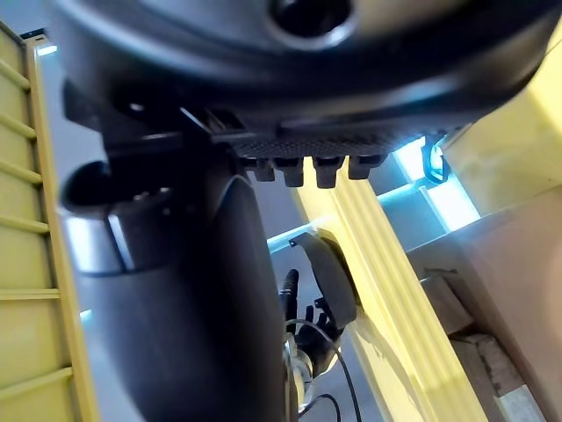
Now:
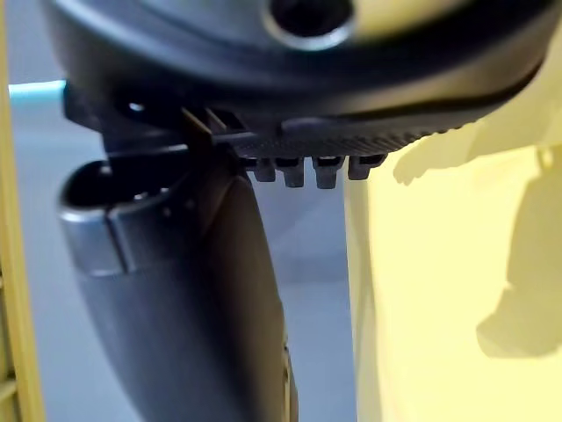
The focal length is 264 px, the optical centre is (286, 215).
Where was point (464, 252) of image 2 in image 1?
[397, 402]
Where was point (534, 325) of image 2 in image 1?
out of view
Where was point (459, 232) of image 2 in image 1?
[392, 392]
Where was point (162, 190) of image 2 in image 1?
on the gripper
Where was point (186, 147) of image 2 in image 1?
on the gripper
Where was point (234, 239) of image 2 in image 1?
on the gripper
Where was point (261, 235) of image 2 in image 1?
on the gripper
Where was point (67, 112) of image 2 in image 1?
on the gripper
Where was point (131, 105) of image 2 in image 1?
on the gripper
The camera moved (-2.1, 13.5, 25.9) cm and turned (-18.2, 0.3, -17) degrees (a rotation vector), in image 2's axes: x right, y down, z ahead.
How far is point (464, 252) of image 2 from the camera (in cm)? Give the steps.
In image 1: (397, 402)
Lens distortion: small
Corrected for the turn = (397, 402) rotated by (18.2, -0.3, 17) degrees = (339, 316)
Disparity in x = 339 - 464 = -125 px
Pixels from centre = 339 - 286 = 53 px
Depth = (focal length * move right - pixels from centre * move ahead) / disparity = (264 * (-2.1) - 53 * 25.9) / (-125) = (-554.4 - 1372.7) / (-125) = -1927.1 / (-125) = 15.4 cm
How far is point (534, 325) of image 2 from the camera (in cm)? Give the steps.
In image 1: out of view, so can't triangulate
Estimated depth: about 10.9 cm
